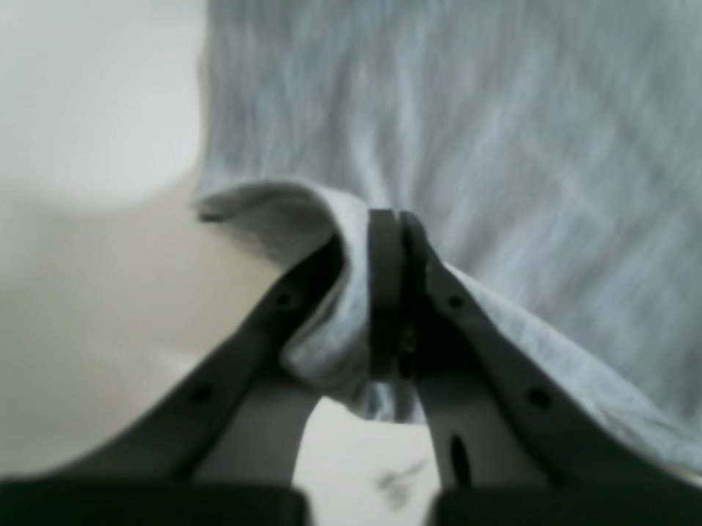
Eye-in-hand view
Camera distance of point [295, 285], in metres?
0.093 metres or so.
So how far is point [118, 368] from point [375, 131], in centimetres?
Best guess: 14.2 centimetres.
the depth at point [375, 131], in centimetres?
I'd say 16.9 centimetres.
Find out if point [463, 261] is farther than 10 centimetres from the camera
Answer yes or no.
Yes.
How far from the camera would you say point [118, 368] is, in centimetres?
Point [118, 368] sits about 16.3 centimetres away.
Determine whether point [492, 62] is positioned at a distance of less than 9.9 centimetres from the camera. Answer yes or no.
No.
